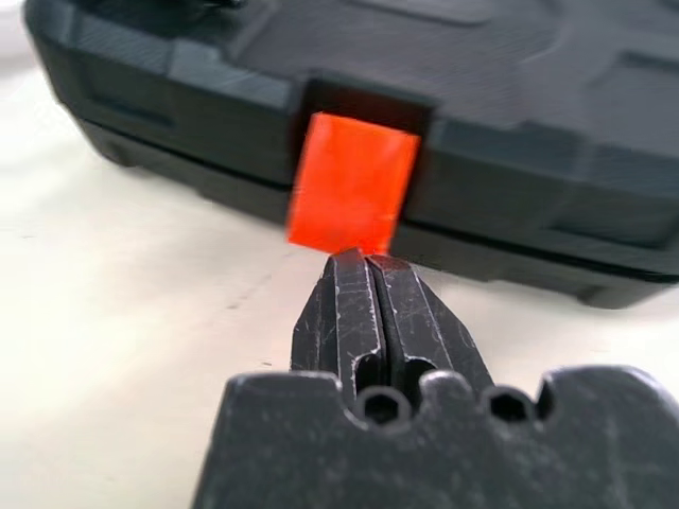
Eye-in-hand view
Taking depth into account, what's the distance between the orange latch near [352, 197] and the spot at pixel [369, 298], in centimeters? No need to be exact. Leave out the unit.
4
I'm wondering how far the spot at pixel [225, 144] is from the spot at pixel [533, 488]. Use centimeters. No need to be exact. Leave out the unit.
11
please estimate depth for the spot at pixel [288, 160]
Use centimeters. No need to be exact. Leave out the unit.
12
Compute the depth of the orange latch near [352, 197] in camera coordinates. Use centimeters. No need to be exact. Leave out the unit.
11
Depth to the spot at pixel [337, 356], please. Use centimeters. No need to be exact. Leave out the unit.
6
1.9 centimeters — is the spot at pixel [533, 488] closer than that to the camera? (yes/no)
No.
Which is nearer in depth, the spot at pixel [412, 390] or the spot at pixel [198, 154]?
spot at pixel [412, 390]
